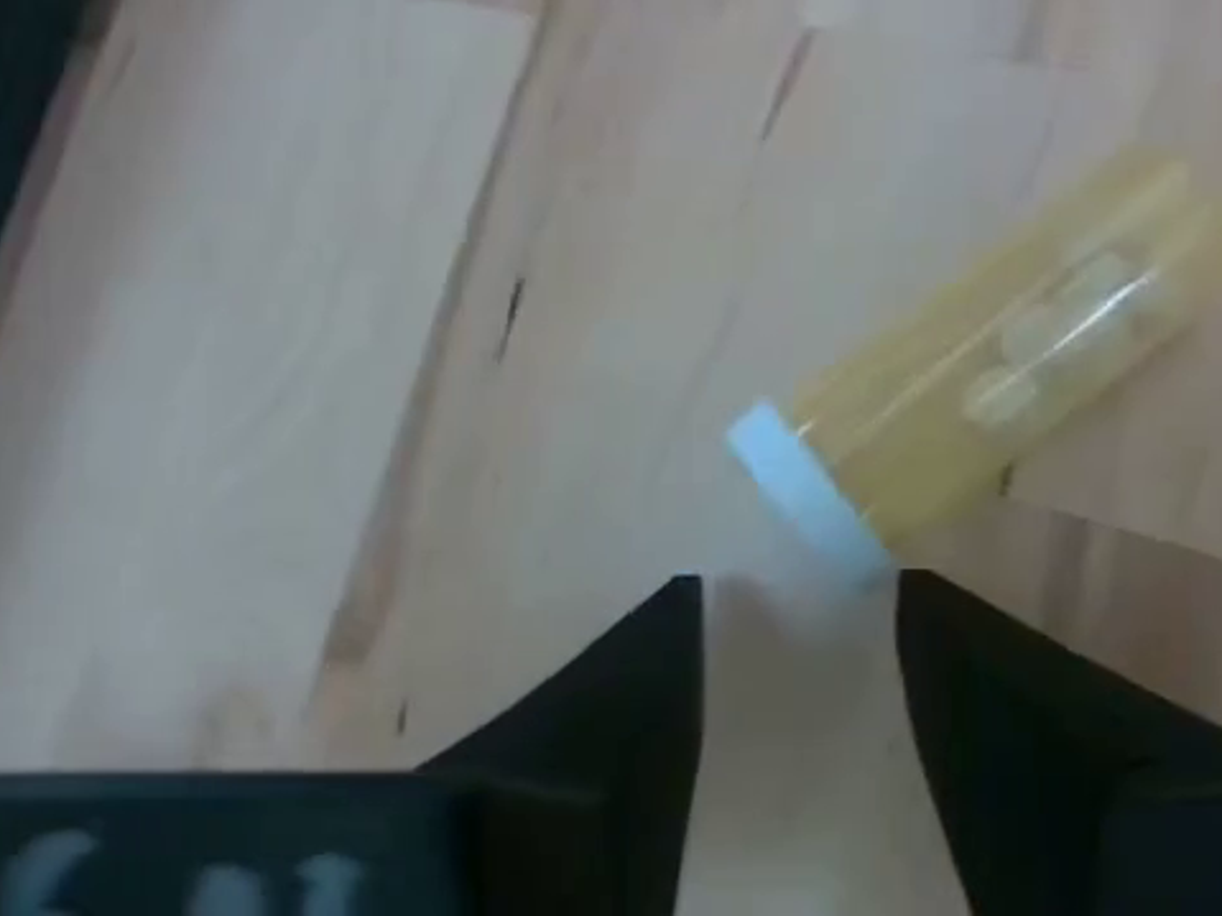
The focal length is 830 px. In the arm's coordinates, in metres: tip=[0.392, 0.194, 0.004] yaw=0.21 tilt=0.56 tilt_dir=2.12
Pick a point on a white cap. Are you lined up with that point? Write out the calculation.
White cap: at (789, 470)
Spot straight below the gripper: (804, 609)
Error right in the image ≈ -0.001 m
Error up in the image ≈ 0.020 m
Image right, in the arm's axes = (cos(yaw), sin(yaw)) = (cos(0.21), sin(0.21)) = (0.978, 0.208)
Image up, in the arm's axes = (-sin(yaw), cos(yaw)) = (-0.208, 0.978)
Move = error right * image right + error up * image up = -0.001 * (0.978, 0.208) + 0.020 * (-0.208, 0.978) = (-0.005, 0.019) m
Goal = tip + move = (0.392, 0.194) + (-0.005, 0.019) = (0.387, 0.213) m
Length of the move = sqrt((-0.005)^2 + 0.019^2) = 0.01965 m
Lined up (within 0.02 m)? 0.01965 < 0.02, so yes
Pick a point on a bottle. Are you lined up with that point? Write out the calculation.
Bottle: at (891, 442)
Spot straight below the gripper: (804, 609)
Error right in the image ≈ 0.013 m
Error up in the image ≈ 0.023 m
Image right, in the arm's axes = (cos(yaw), sin(yaw)) = (cos(0.21), sin(0.21)) = (0.978, 0.208)
Image up, in the arm's axes = (-sin(yaw), cos(yaw)) = (-0.208, 0.978)
Move = error right * image right + error up * image up = 0.013 * (0.978, 0.208) + 0.023 * (-0.208, 0.978) = (0.008, 0.025) m
Goal = tip + move = (0.392, 0.194) + (0.008, 0.025) = (0.400, 0.219) m
Length of the move = sqrt(0.008^2 + 0.025^2) = 0.026 m
Lined up (within 0.02 m)? 0.026 >= 0.02, so no
